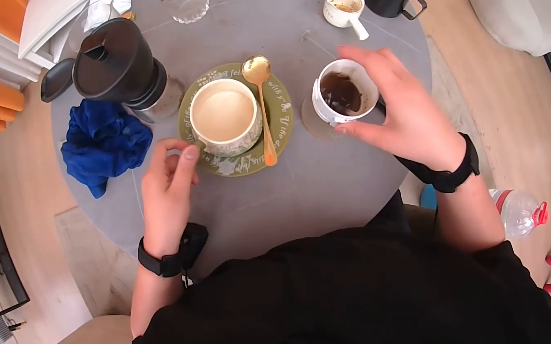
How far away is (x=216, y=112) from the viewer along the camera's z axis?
331mm

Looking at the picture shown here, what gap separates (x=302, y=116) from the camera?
361mm

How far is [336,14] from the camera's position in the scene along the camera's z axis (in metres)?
0.328

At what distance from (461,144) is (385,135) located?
3.37 inches

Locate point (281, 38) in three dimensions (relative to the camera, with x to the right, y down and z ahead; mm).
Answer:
(8, -215, 366)

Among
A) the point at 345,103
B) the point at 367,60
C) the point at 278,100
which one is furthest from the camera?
the point at 278,100

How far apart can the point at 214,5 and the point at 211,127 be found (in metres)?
0.239

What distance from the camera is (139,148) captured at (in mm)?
350

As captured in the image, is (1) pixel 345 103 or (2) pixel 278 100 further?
(2) pixel 278 100

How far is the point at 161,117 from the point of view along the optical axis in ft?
1.194

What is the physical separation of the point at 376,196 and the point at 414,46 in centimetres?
28.1

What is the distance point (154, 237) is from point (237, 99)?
21.6 cm

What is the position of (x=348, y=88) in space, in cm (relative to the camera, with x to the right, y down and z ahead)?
(8.7, -9.9, 28.2)

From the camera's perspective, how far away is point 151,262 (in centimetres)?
25.6

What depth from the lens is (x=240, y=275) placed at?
0.350 metres

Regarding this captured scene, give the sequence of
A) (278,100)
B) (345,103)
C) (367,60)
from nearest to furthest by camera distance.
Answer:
(367,60) → (345,103) → (278,100)

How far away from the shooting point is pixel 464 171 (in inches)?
7.87

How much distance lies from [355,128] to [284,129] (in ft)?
0.398

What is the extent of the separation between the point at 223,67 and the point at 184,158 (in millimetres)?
160

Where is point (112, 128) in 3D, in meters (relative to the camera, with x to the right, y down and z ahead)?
(-0.262, -0.064, 0.337)

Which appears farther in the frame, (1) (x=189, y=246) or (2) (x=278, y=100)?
(2) (x=278, y=100)

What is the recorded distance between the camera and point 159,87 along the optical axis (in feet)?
0.930
